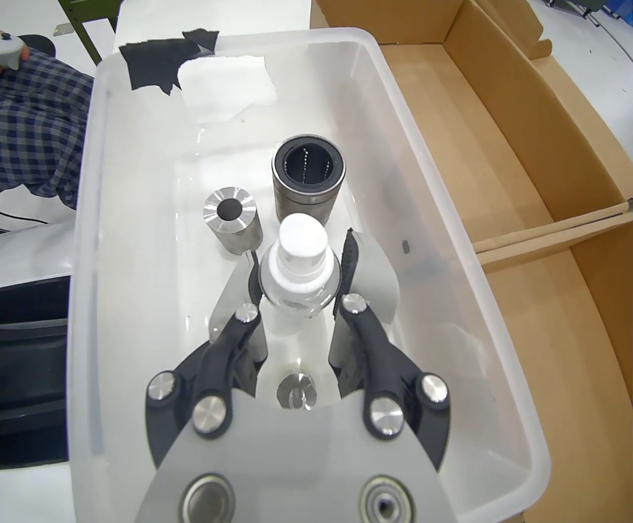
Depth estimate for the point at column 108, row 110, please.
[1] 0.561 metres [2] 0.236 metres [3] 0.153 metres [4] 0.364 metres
3
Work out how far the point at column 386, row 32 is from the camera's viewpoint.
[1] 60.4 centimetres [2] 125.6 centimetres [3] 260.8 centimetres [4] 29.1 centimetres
4
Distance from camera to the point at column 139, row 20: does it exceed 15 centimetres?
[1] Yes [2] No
1
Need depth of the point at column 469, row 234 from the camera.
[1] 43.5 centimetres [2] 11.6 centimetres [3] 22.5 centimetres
3
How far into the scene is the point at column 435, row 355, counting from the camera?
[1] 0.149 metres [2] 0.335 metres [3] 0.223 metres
1
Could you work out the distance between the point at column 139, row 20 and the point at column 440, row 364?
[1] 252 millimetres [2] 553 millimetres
2
